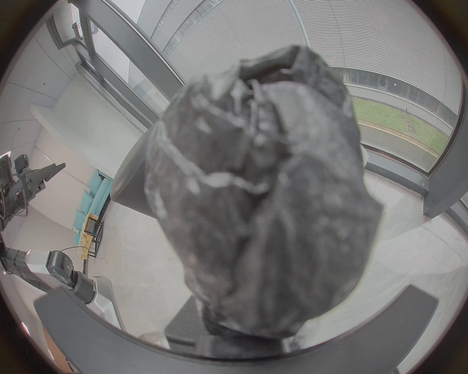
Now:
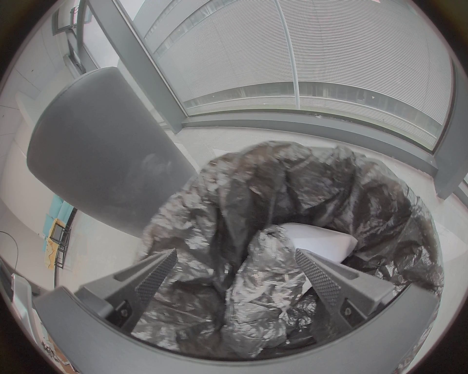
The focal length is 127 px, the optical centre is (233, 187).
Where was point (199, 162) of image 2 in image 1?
hidden
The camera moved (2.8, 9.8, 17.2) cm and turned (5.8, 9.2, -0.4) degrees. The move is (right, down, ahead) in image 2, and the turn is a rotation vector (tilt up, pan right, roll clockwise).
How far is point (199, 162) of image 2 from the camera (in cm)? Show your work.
Same point in image 1: hidden, so can't triangulate
Depth: about 53.9 cm
